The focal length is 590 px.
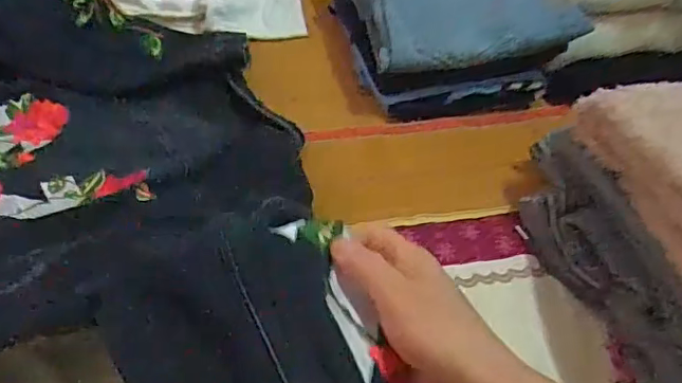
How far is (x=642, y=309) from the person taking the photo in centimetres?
53.9

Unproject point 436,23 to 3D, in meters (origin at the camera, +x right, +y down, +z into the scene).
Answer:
(0.109, -0.196, 0.736)

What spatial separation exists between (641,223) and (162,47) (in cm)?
56.2

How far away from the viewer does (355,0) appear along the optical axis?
78.6 centimetres

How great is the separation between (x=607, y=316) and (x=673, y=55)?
0.375 meters

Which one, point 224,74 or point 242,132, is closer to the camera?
point 242,132

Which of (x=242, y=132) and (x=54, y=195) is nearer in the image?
(x=54, y=195)

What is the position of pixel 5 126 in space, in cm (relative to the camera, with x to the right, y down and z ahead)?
(-35.0, -6.7, 58.9)

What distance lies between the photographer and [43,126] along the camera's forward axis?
599 millimetres

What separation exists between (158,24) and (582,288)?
1.955ft

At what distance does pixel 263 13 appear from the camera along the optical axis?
875mm

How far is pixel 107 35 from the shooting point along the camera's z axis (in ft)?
2.360

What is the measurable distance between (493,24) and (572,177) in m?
0.220

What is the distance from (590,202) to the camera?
1.975ft

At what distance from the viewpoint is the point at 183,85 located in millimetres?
680

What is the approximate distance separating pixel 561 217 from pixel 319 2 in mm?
467

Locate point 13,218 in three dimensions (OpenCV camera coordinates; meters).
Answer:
(-0.289, 0.024, 0.491)

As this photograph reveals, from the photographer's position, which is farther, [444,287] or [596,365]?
[596,365]

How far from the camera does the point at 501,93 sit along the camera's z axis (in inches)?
30.41

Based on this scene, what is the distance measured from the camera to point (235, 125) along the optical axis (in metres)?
0.625

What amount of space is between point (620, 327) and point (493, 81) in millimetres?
325

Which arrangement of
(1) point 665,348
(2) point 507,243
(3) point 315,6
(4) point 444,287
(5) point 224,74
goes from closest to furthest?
(4) point 444,287, (1) point 665,348, (2) point 507,243, (5) point 224,74, (3) point 315,6

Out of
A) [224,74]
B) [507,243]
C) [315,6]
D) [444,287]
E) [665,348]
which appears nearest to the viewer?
[444,287]
